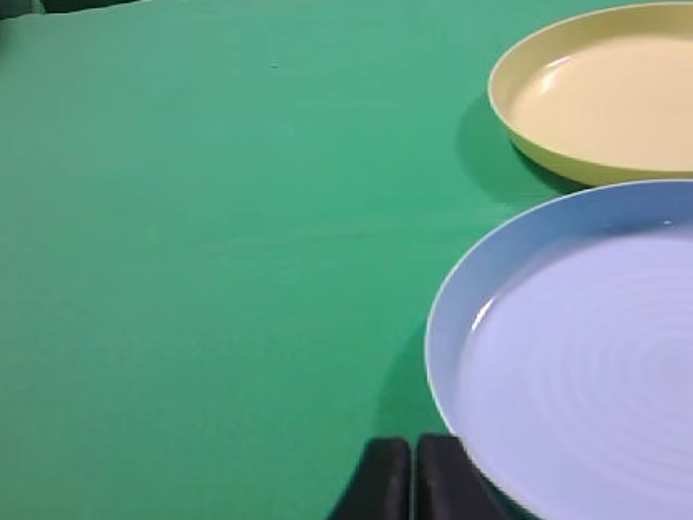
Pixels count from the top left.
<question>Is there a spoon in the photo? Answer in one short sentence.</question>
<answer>No, there is no spoon in view.</answer>
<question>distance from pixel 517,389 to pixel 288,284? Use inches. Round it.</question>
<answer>5</answer>
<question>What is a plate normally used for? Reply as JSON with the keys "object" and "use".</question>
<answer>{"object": "plate", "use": "holding or serving food"}</answer>
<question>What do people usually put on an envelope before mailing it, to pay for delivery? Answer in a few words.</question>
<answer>A postage stamp.</answer>
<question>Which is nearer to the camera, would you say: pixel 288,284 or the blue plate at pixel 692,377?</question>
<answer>blue plate at pixel 692,377</answer>
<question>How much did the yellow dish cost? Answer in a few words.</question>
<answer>Can't tell from the photo.</answer>
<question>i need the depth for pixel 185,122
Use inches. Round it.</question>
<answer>21</answer>
